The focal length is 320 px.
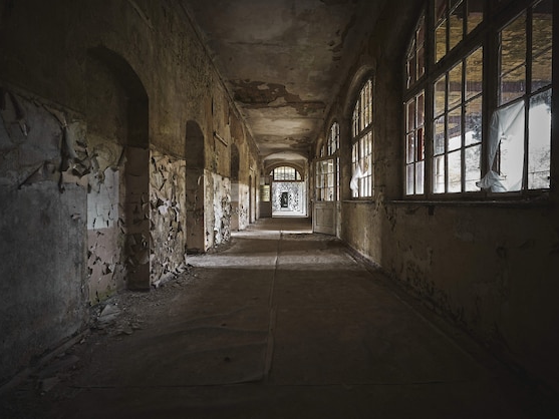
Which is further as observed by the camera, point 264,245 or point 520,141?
point 264,245

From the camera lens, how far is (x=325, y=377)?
1950 mm

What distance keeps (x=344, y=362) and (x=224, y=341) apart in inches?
36.0

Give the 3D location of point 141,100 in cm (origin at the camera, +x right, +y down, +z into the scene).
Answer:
(-153, -121, 367)

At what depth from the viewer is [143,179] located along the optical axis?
3720mm

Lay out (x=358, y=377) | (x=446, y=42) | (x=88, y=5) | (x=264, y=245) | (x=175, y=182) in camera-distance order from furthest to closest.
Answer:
(x=264, y=245) → (x=175, y=182) → (x=446, y=42) → (x=88, y=5) → (x=358, y=377)

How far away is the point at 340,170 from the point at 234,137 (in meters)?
3.44

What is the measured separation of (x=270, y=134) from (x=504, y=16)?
11222mm

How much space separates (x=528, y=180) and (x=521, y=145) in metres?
0.26

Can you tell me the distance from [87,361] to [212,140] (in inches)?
195

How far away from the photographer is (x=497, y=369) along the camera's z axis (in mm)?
1973

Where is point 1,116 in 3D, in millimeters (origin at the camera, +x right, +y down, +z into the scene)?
(-1498, -501, 1816)

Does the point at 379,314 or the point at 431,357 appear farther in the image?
the point at 379,314

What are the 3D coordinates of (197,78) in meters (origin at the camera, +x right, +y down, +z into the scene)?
(-1.37, -2.19, 5.48)

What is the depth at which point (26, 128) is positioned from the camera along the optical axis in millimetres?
1977

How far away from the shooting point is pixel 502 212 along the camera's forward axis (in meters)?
2.05

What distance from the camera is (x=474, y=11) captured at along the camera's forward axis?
2792 mm

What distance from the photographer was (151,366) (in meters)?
2.12

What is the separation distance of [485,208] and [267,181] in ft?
61.9

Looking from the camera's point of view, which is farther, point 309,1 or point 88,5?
point 309,1

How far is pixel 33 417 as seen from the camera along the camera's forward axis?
1.65 metres

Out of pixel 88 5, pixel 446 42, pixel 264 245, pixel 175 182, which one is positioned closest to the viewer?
pixel 88 5

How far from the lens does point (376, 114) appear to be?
478cm
